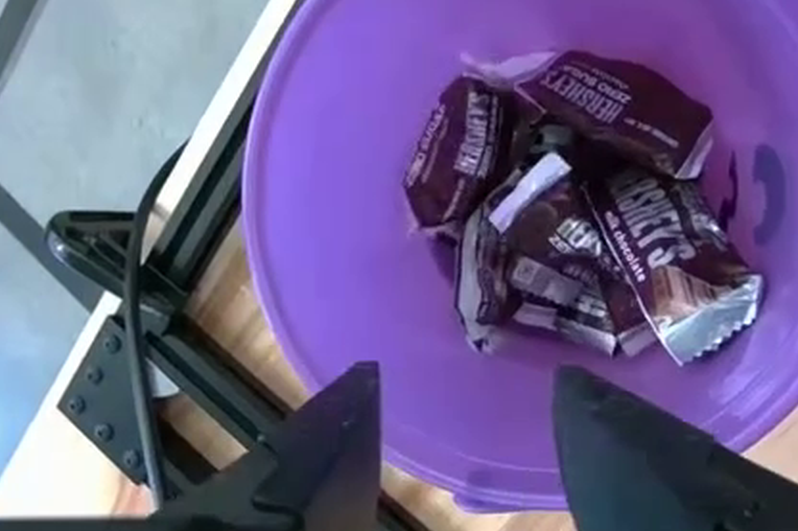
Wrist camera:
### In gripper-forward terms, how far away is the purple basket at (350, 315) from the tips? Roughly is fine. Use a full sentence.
The gripper's remaining advance to be level with the purple basket at (350, 315) is 3 inches.

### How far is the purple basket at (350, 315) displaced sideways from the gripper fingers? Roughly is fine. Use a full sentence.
The left/right displacement of the purple basket at (350, 315) relative to the tool tip is 1 inch left.

